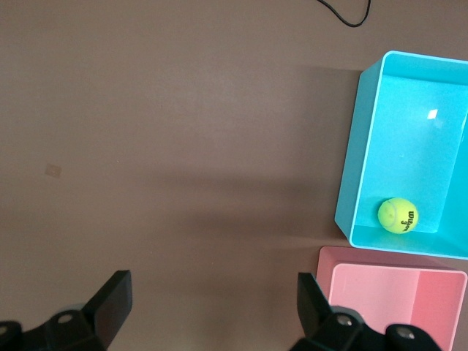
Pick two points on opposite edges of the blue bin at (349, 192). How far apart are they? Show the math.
Actual span: about 32.1 cm
Edges: (399, 251), (421, 55)
Span in pixels = sqrt((421 - 399)^2 + (251 - 55)^2) = 197 px
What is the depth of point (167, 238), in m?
0.577
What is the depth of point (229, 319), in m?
0.606
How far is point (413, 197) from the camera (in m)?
0.573
